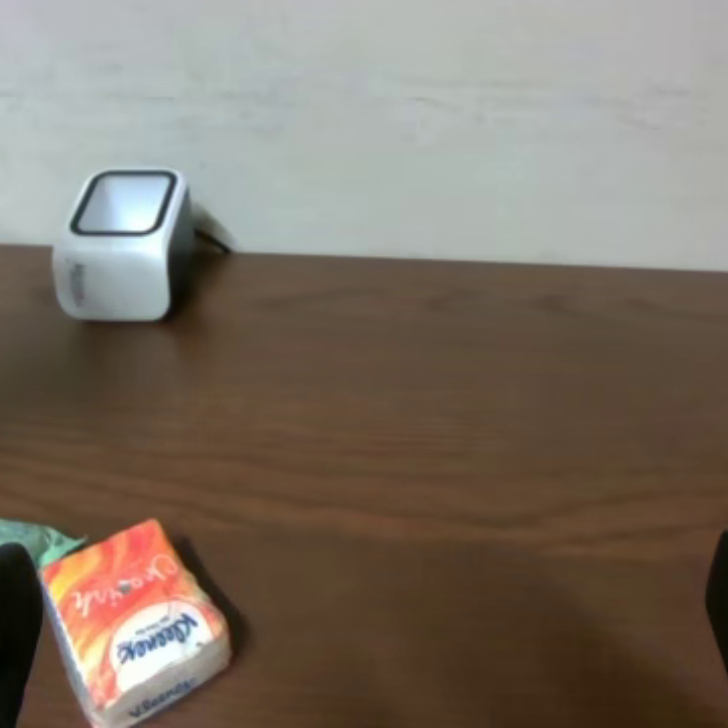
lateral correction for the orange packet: left
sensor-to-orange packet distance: 238 mm
